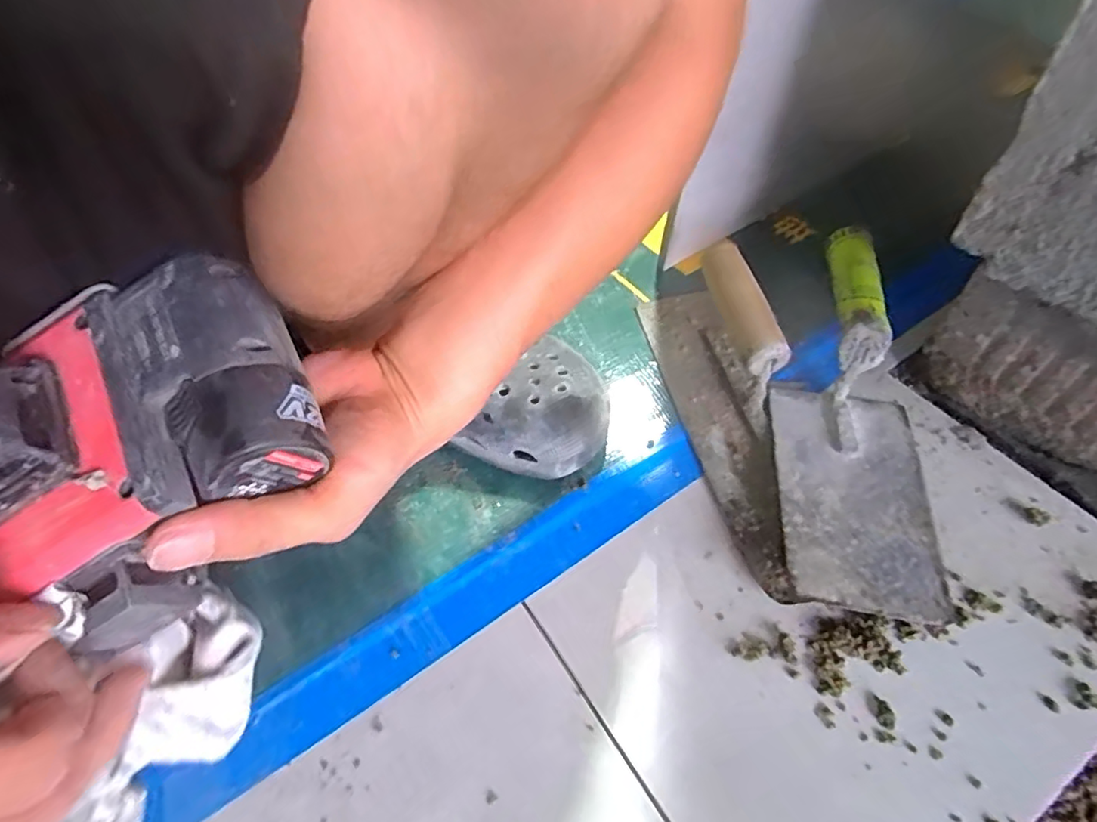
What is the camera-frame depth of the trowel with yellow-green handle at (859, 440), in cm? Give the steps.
Opposite edges: (834, 231), (920, 623)
Actual span parallel to the image plane ≈ 27.0 cm
Apparent span = √((920 − 834)² + (623 − 231)²) = 401 px
Focal length ≈ 600 px
Depth = focal length × actual span ÷ apparent span = 600 × 27.0 ÷ 401 = 40.4 cm
